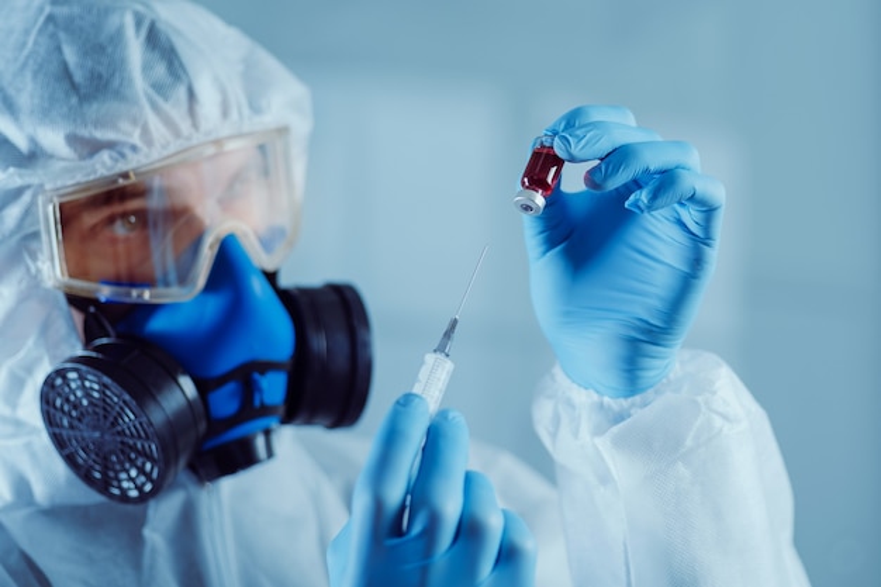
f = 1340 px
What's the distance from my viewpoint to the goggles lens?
32.4 in.
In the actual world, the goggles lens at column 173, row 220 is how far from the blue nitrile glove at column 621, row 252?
10.9 in.
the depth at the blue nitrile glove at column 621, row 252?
29.1 in.
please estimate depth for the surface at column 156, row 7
32.7 in.
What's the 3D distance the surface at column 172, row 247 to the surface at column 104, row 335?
2.7 in.
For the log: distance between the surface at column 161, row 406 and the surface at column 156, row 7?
9.9 in.
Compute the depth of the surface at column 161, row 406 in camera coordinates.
30.0 in.
